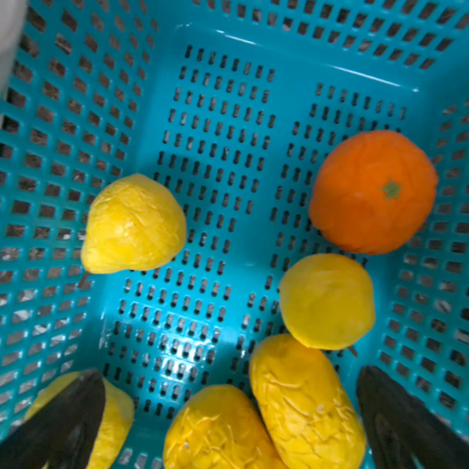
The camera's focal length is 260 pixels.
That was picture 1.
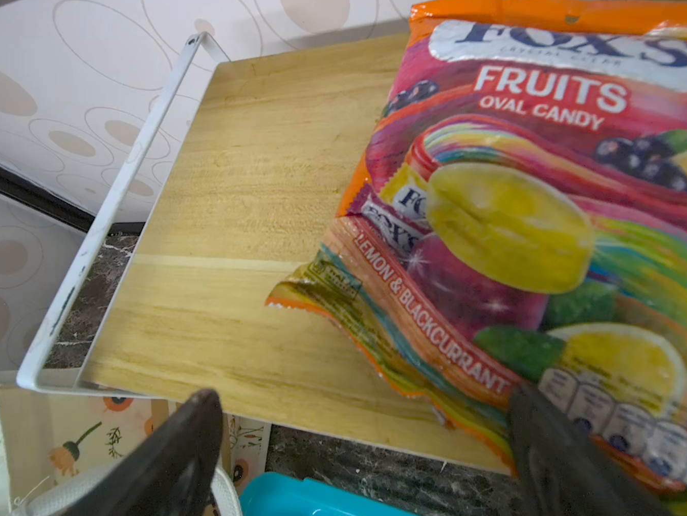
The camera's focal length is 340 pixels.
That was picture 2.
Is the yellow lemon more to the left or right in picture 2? right
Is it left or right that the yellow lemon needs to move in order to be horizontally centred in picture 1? left
